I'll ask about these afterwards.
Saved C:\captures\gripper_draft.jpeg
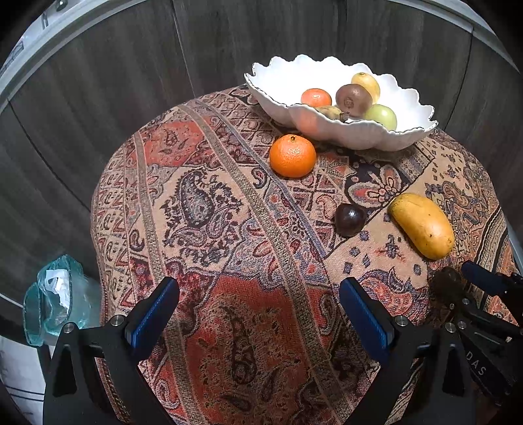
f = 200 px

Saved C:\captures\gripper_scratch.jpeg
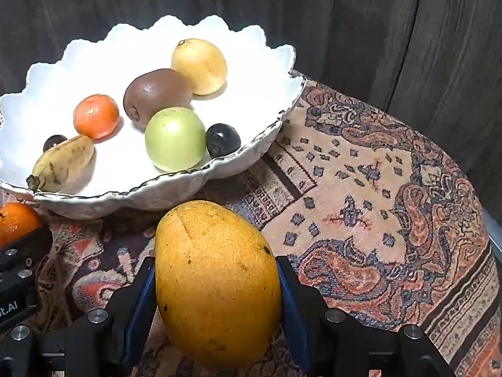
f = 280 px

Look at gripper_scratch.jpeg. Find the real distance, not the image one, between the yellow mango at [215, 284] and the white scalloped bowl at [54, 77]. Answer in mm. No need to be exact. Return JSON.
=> {"answer_mm": 298}
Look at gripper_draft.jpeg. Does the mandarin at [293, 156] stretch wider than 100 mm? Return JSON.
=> {"answer": false}
